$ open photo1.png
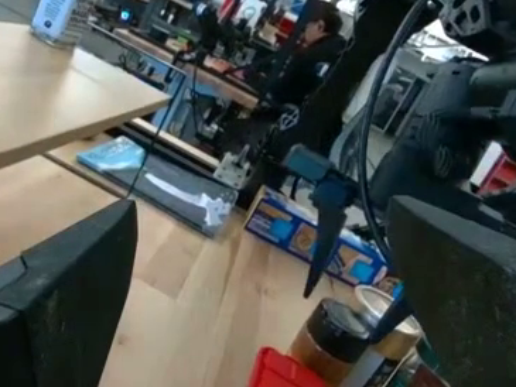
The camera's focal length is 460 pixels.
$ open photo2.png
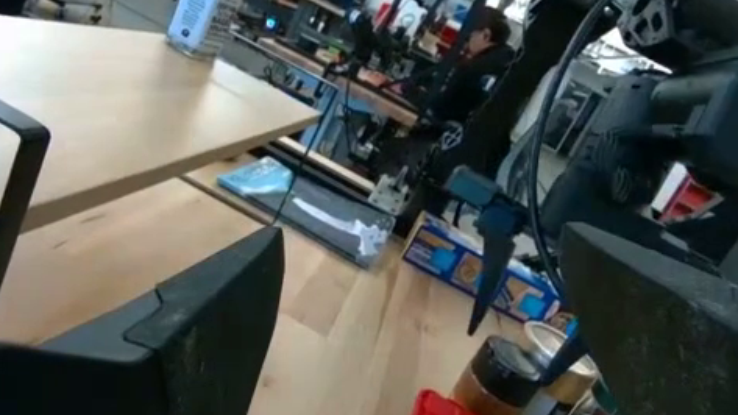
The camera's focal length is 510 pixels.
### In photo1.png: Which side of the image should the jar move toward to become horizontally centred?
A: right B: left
A

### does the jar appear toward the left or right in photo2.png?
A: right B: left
B

